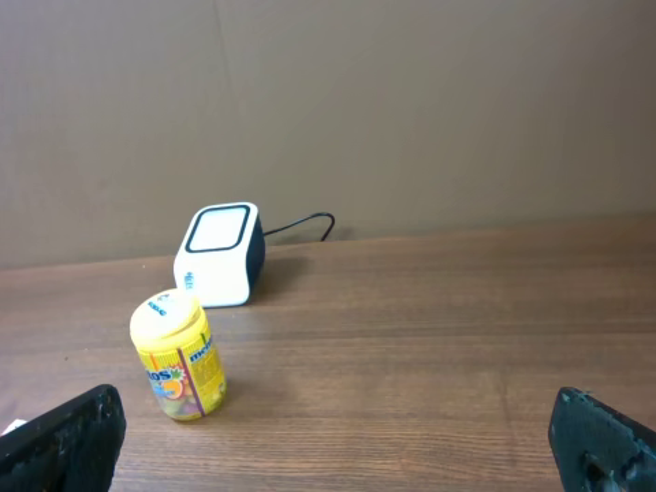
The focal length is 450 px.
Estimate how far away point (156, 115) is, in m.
0.61
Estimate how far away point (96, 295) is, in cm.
60.2
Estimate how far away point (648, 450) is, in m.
0.07
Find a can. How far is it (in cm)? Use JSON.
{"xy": [170, 330], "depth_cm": 32.6}
